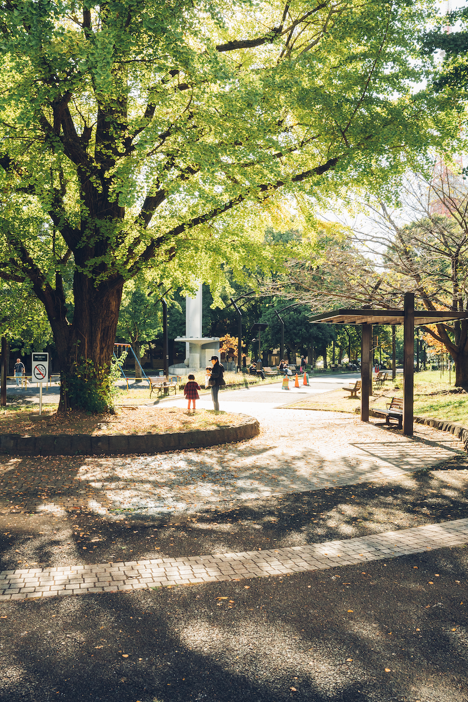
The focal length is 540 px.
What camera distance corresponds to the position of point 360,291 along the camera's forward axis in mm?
20520

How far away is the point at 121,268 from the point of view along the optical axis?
39.8ft

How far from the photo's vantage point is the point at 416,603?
14.5ft

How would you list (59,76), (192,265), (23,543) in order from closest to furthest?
1. (23,543)
2. (59,76)
3. (192,265)

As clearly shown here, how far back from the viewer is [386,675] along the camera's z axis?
11.2 feet

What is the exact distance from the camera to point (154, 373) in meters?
52.2

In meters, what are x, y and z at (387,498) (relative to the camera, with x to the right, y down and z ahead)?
(2.15, 2.07, 7.61)

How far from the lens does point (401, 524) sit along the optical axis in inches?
256

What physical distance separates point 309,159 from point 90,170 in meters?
5.01

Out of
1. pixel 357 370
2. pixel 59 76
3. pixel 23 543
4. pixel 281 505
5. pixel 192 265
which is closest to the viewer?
pixel 23 543

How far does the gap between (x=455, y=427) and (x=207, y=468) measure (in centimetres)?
670

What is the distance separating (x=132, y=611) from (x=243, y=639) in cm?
94

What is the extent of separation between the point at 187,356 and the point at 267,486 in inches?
1166

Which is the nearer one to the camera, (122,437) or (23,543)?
(23,543)

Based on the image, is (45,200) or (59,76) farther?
(45,200)

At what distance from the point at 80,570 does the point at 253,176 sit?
7.80 meters

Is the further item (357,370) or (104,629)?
(357,370)

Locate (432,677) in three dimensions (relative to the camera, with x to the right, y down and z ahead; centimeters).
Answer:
(125, 206, 341)

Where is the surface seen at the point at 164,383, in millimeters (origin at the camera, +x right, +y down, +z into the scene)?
(-3241, 1549, 25355)

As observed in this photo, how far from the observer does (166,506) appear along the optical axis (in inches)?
283

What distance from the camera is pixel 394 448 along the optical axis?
37.3 feet

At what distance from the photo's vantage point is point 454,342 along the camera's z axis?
25591 millimetres

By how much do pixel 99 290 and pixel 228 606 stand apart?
10138 millimetres
